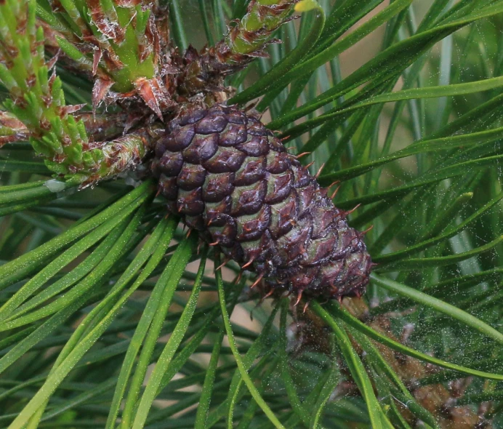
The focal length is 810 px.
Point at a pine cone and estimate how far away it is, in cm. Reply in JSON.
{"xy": [259, 203], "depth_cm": 22.7}
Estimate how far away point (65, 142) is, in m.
0.191
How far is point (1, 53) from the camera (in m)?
0.166
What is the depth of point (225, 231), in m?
0.230
